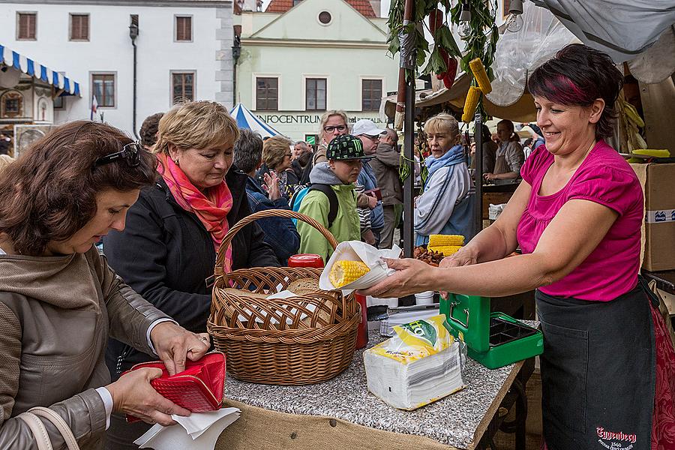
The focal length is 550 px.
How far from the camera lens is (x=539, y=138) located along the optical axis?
37.9 feet

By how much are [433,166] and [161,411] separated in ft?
12.4

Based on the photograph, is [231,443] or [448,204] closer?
[231,443]

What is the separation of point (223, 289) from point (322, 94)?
24.2m

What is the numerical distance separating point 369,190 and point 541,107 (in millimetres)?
3467

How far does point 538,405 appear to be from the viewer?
9.57 feet

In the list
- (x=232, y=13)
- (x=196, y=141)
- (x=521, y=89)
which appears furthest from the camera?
(x=232, y=13)

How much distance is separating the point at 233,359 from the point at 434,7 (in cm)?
178

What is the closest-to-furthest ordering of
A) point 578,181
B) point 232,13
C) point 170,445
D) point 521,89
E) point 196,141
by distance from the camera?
point 170,445 → point 578,181 → point 196,141 → point 521,89 → point 232,13

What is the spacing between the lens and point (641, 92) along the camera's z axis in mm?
4215

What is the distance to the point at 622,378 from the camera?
177cm

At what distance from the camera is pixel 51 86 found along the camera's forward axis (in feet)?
66.5

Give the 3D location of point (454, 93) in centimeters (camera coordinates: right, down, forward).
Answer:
(129, -146, 611)

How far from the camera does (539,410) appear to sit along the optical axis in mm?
2908

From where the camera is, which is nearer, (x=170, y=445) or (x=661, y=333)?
(x=170, y=445)

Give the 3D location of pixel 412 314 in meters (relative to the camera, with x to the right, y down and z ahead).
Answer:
(0.30, 0.36, 2.23)

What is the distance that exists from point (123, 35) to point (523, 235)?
25402 mm

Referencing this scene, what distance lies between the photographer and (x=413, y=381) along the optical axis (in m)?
1.47

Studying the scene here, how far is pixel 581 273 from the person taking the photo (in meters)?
1.80

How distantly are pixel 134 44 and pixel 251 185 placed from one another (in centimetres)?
2289

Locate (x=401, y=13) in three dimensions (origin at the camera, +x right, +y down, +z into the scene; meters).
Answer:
(0.30, -0.99, 2.58)

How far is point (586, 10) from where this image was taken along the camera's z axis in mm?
2777

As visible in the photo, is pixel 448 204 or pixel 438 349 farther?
pixel 448 204
